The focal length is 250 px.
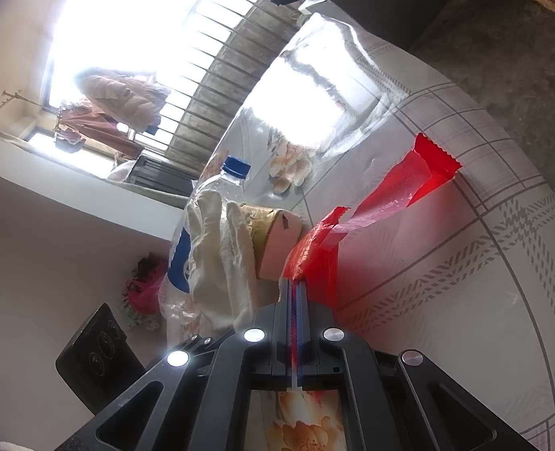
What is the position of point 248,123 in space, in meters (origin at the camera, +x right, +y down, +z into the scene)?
(-0.048, -0.161, 0.369)

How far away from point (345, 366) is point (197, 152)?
271.3 centimetres

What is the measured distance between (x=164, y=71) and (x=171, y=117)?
1.611 ft

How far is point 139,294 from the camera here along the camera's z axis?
4.114ft

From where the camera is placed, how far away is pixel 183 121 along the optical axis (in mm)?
2185

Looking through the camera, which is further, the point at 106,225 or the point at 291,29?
the point at 291,29

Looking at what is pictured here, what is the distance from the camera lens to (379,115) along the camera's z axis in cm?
14.2

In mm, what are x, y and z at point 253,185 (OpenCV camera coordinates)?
(-27, -44, 274)

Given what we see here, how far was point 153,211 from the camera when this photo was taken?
1413 mm

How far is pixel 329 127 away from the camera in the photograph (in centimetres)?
18.3

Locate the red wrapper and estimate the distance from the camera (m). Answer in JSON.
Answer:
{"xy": [396, 186], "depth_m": 0.107}

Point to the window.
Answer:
(141, 41)

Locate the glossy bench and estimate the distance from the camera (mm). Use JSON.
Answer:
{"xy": [311, 97], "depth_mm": 224}

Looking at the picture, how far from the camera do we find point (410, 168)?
10.2cm

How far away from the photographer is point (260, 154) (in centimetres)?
28.3

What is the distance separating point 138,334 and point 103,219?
76.9 centimetres

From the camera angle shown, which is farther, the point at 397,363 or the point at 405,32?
the point at 405,32

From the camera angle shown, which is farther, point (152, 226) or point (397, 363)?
point (152, 226)

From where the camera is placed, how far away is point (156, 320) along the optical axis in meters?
1.333

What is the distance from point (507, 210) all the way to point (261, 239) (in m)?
0.141
